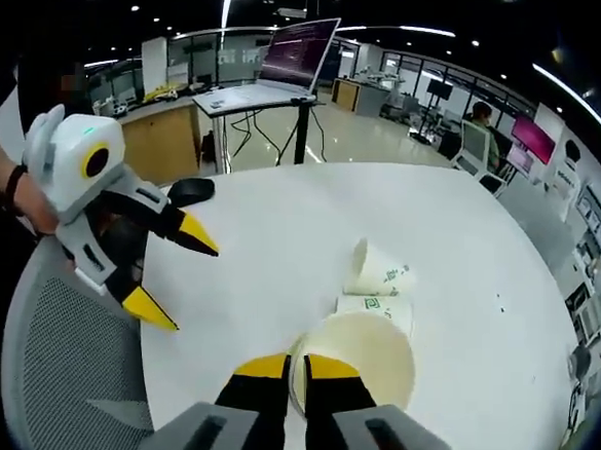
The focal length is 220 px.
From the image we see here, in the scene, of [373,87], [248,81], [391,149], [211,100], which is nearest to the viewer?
[211,100]

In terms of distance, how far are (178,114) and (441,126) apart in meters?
4.177

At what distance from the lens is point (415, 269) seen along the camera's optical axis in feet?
1.066

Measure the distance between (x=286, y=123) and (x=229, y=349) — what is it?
3099mm

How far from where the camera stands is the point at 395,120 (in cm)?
406.3

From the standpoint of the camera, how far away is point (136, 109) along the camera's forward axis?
1.370 m

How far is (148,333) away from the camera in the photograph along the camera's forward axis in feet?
0.641

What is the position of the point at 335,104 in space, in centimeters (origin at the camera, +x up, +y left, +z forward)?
(282.0, -81.1, 441.9)

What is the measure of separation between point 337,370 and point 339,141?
276.1cm

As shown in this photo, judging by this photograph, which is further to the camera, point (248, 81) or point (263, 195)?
point (248, 81)

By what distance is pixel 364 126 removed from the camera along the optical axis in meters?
3.291

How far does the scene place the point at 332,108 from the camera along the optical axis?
158.25 inches

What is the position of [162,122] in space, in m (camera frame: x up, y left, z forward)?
(0.835, 1.050, 1.302)

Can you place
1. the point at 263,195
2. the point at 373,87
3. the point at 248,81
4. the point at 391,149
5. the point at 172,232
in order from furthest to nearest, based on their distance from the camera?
the point at 248,81, the point at 373,87, the point at 391,149, the point at 263,195, the point at 172,232

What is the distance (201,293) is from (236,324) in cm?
6.5

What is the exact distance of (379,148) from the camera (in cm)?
260.2

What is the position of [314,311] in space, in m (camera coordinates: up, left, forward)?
(-0.108, -0.018, 0.255)

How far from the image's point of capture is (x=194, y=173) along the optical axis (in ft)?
5.665

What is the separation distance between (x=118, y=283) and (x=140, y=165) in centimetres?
189.1

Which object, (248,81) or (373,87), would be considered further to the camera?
(248,81)

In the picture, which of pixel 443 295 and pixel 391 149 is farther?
pixel 391 149

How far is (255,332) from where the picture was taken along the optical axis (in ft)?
0.739

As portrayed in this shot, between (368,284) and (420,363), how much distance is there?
0.139 m
